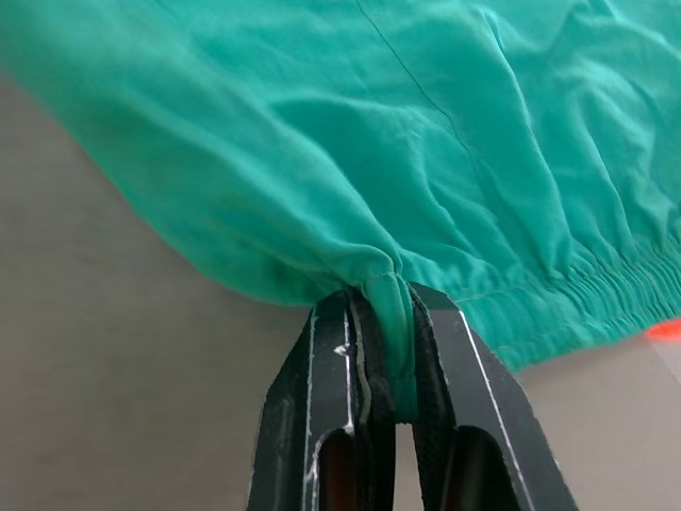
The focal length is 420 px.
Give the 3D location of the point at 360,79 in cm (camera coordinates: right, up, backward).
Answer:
(0.7, 5.9, -14.0)

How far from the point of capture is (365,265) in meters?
0.085

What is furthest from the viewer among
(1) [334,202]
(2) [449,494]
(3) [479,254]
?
(3) [479,254]

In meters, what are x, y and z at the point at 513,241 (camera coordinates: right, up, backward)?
(0.055, 0.004, -0.131)

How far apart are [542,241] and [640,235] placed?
0.149 ft

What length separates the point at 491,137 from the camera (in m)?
0.143

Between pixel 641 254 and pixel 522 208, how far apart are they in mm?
49

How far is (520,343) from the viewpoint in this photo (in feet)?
0.389

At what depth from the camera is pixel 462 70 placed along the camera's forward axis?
0.492 ft

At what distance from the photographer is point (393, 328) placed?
77mm

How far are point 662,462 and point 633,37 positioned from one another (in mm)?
186

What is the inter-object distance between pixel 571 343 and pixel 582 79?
11.7cm

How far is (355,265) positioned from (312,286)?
0.018 metres

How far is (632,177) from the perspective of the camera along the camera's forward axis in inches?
6.18

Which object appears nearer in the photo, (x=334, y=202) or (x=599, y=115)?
(x=334, y=202)

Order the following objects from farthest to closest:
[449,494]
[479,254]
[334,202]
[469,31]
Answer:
[469,31] > [479,254] > [334,202] > [449,494]

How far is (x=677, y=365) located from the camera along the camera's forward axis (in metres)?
0.139

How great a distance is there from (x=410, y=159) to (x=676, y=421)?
0.440 feet

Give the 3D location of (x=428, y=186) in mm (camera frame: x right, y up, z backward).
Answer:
(27, 21, -128)

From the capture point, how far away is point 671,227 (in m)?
0.150

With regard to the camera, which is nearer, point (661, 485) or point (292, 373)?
point (292, 373)

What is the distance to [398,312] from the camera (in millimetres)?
78
